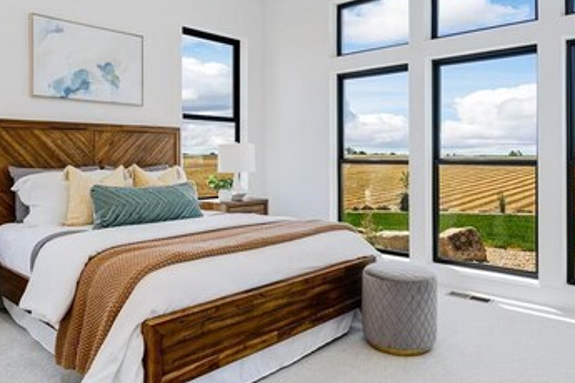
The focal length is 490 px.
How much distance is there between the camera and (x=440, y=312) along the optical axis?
374 centimetres

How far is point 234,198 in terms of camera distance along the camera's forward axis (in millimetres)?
5113

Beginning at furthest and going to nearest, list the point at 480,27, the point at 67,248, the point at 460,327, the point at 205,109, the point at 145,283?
the point at 205,109
the point at 480,27
the point at 460,327
the point at 67,248
the point at 145,283

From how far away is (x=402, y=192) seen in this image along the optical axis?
4.80m

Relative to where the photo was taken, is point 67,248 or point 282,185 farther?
point 282,185

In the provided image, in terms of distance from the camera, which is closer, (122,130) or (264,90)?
(122,130)

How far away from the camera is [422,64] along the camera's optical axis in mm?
4438

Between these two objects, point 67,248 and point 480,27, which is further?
point 480,27

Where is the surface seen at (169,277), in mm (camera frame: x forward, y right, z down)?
(2189, -527, 373)

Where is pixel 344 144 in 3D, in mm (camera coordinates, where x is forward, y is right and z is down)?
(5245, 600, -524)

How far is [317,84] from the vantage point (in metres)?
5.23

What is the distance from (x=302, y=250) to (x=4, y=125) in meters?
2.49

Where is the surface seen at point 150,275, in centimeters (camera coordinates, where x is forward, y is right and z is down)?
(217, -60, 36)

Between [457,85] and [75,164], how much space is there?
3.40 m

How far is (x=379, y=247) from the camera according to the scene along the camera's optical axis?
199 inches

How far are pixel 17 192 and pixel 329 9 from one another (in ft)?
11.3

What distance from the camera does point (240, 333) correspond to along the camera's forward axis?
8.08 ft

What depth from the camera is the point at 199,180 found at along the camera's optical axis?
5.24 m

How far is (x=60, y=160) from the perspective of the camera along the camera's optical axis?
394 centimetres

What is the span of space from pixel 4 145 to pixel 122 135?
3.23 feet

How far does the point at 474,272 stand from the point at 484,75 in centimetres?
171

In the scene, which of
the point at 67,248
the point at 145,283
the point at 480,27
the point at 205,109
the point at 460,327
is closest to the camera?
the point at 145,283

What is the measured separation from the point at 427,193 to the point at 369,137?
0.88 meters
